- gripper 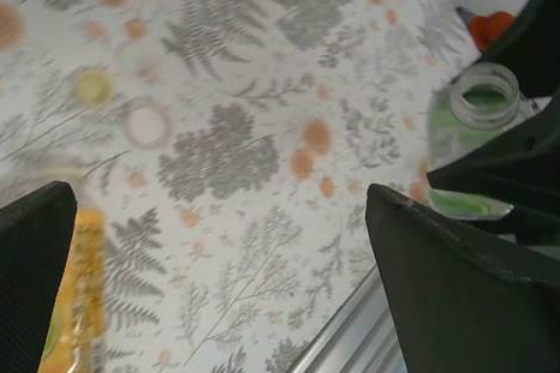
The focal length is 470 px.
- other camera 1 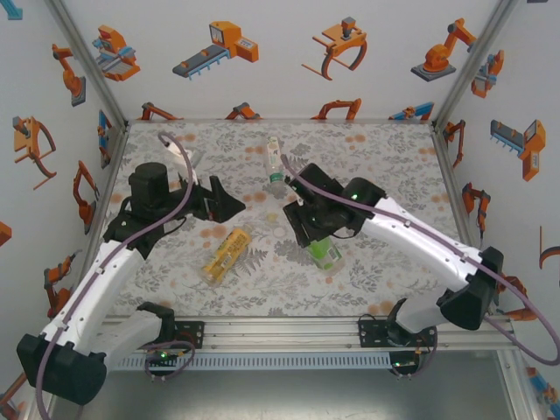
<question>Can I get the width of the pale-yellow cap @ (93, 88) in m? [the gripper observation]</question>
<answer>0.032</answer>
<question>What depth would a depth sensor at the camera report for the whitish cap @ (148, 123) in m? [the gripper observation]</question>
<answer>0.408</answer>
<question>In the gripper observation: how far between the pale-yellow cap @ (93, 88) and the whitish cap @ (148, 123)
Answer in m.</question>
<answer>0.055</answer>
